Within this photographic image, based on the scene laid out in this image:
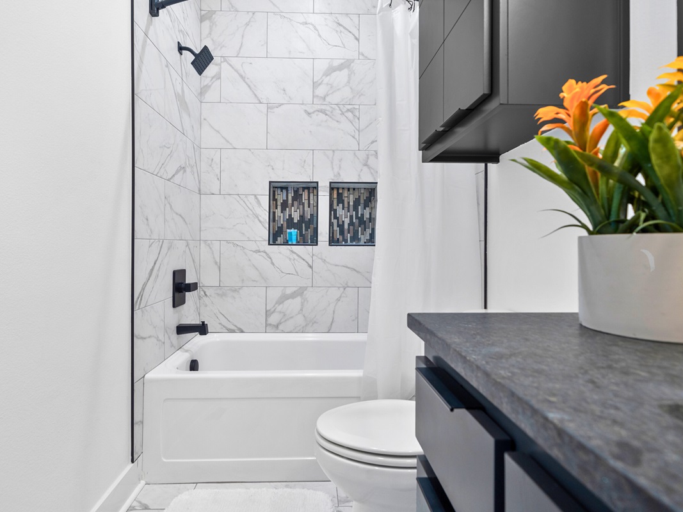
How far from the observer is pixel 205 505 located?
5.69 feet

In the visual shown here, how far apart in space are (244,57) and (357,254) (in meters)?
1.46

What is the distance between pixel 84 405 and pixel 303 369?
1.48 m

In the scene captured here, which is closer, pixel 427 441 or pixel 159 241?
pixel 427 441

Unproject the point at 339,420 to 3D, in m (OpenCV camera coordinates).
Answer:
(-0.01, 0.55, 1.46)

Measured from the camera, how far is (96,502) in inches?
57.0

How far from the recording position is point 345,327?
2827 mm

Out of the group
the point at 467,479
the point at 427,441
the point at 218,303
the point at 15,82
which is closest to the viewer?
the point at 467,479

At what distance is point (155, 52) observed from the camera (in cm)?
202

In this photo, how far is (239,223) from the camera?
2781 mm

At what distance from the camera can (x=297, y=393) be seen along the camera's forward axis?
6.26 feet

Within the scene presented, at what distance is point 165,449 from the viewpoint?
1.86 metres

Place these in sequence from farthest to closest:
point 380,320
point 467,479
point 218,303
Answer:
point 218,303 → point 380,320 → point 467,479

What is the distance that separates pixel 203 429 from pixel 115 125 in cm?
130

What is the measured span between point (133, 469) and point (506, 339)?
1.72 metres

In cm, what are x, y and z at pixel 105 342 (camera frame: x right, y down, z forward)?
(-83, 30, 151)

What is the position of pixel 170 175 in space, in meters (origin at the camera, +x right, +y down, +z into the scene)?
(-0.87, -0.41, 2.20)

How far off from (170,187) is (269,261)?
0.82m

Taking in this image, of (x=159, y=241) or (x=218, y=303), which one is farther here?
(x=218, y=303)

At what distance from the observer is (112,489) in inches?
61.3

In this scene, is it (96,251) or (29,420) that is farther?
(96,251)

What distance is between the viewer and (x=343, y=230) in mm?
2908

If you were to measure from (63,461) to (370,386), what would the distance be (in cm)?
115
